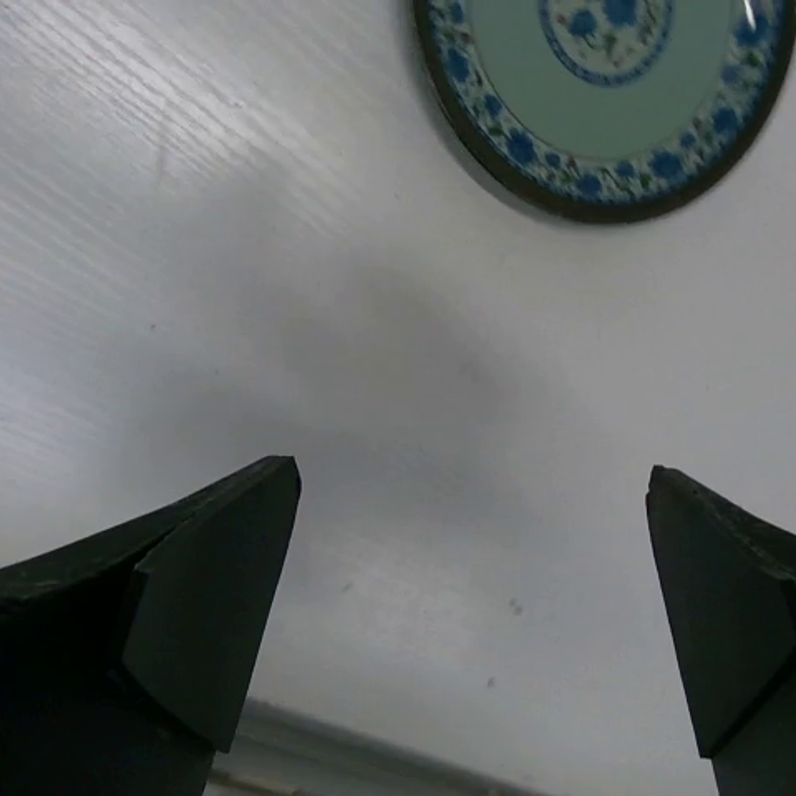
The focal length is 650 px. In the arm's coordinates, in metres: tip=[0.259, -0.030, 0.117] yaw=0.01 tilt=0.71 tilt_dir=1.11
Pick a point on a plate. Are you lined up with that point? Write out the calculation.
Plate: pixel (606, 108)
Where the gripper would land if it went straight down: (377, 382)
Gap right in the image ≈ 0.087 m
Gap up in the image ≈ 0.098 m
Image right, in the arm's axes = (cos(yaw), sin(yaw)) = (cos(0.01), sin(0.01)) = (1.000, 0.010)
Image up, in the arm's axes = (-sin(yaw), cos(yaw)) = (-0.010, 1.000)
Move = gap right × image right + gap up × image up = 0.087 × (1.000, 0.010) + 0.098 × (-0.010, 1.000) = (0.086, 0.099) m
Target = tip + move = (0.259, -0.030) + (0.086, 0.099) = (0.345, 0.069) m
Length of the move = √(0.086² + 0.099²) = 0.131 m
Lined up (within 0.02 m)? 0.131 ≥ 0.02, so no
